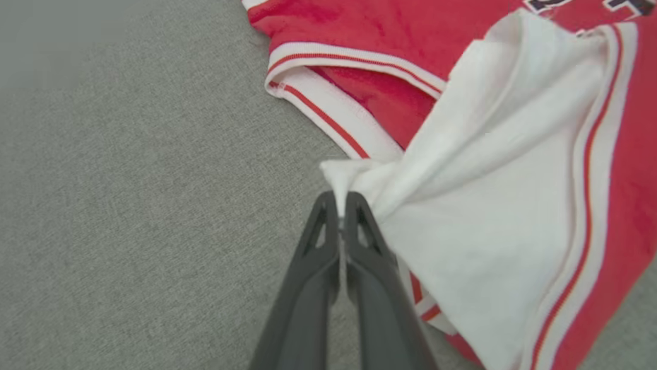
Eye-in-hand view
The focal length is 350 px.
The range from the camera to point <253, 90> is 8.0 in.
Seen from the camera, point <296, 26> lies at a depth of 7.8 in.
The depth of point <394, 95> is 6.9 in.
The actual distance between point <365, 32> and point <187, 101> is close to 4.4 in.
